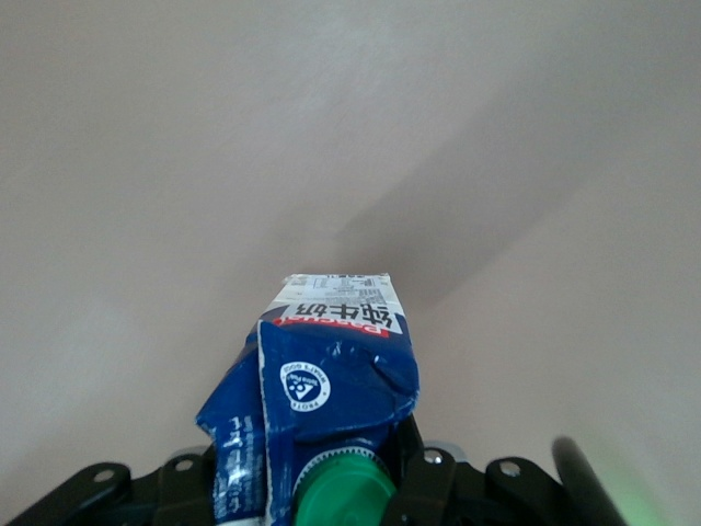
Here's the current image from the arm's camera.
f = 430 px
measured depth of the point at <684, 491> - 431 millimetres
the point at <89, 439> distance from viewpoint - 387 millimetres
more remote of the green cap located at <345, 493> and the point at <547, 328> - the point at <547, 328>
